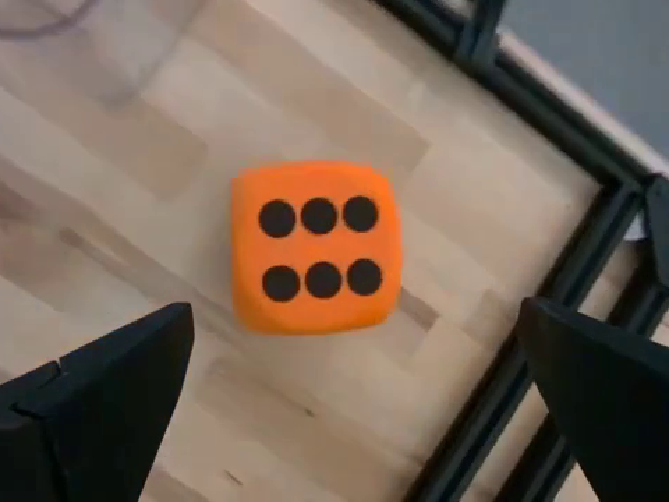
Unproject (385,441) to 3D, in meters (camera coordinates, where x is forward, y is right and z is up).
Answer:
(0.289, 0.032, -0.120)

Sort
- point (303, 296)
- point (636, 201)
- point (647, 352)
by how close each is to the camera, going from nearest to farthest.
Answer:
point (647, 352)
point (303, 296)
point (636, 201)

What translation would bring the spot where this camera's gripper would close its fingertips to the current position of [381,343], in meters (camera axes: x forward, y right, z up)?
(0.180, 0.022, -0.041)

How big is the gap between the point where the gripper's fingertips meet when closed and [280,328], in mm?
100

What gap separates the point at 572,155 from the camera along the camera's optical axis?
0.309m

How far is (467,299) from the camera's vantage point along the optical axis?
0.299 m

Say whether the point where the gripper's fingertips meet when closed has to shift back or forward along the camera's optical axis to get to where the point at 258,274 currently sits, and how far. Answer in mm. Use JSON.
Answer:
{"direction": "forward", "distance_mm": 90}

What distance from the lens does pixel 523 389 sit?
287 mm

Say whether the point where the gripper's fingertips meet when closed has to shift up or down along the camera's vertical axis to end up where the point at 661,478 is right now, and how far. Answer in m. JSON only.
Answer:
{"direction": "down", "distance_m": 0.019}

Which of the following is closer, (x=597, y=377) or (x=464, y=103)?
(x=597, y=377)

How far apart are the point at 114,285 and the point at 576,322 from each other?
24.8 cm

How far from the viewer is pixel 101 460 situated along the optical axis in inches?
2.78

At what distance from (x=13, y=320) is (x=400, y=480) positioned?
253 millimetres

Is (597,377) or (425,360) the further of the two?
(425,360)

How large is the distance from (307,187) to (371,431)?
16.9cm

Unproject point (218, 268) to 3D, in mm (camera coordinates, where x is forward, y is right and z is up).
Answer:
(275, -71, -10)

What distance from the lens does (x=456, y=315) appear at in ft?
0.977

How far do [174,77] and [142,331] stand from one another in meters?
0.230

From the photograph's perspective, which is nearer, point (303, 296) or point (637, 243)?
point (303, 296)

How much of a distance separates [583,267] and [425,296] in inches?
4.06

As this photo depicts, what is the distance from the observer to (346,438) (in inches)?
11.22

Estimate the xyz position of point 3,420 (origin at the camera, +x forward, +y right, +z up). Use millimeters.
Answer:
(55, -41, -21)

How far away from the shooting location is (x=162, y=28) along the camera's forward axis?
27.1 centimetres

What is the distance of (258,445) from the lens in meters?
0.276

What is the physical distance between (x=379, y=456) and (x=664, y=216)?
0.787 ft

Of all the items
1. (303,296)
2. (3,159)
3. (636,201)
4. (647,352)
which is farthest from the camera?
(636,201)

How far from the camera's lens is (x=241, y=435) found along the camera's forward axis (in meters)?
0.275
